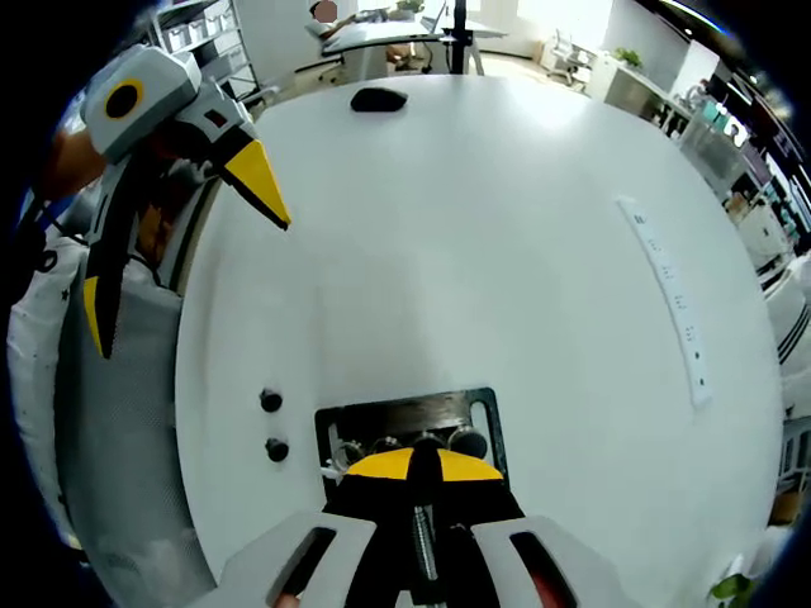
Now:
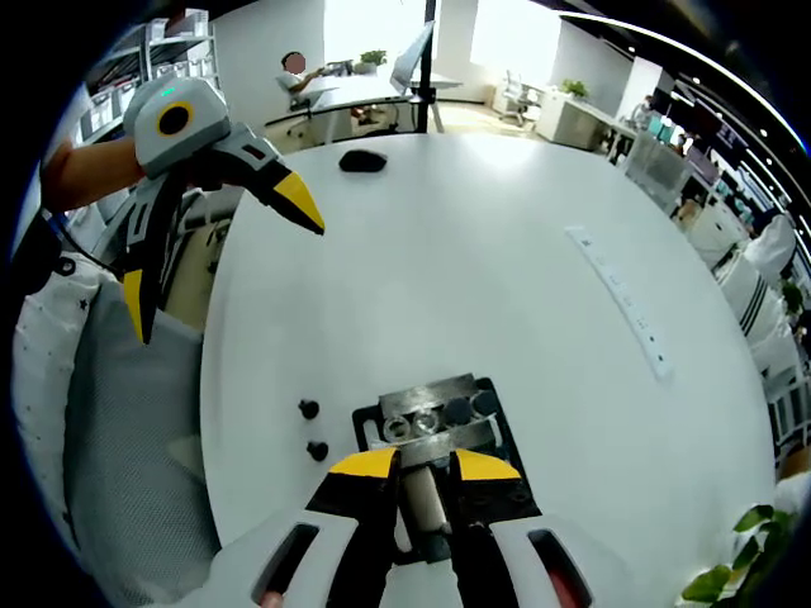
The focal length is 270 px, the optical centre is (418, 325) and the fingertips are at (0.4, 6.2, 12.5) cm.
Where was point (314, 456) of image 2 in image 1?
[271, 455]
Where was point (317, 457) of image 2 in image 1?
[274, 458]
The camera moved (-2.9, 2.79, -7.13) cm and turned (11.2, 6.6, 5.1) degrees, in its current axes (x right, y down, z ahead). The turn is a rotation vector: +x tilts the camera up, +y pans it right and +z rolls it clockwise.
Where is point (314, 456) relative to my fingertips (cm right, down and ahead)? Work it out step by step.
Same point in image 1: (271, 455)
Lens distortion: too large to triangulate
Depth: about 20.1 cm
Right of the camera: about -9.0 cm
Down from the camera: about 11.3 cm
Offset = (right, down, depth) - fingertips = (-9.0, 11.3, 20.1) - (0.4, 6.2, 12.5) = (-9.4, 5.1, 7.6) cm
Is that point where the fingertips would close? no
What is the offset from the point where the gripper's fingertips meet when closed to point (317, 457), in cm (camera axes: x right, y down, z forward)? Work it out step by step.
Same point in image 1: (274, 458)
Lens distortion: too large to triangulate
Depth: about 20.2 cm
Right of the camera: about -8.8 cm
Down from the camera: about 11.5 cm
Offset = (right, down, depth) - fingertips = (-8.8, 11.5, 20.2) - (0.4, 6.2, 12.5) = (-9.2, 5.3, 7.7) cm
Is that point where the fingertips would close? no
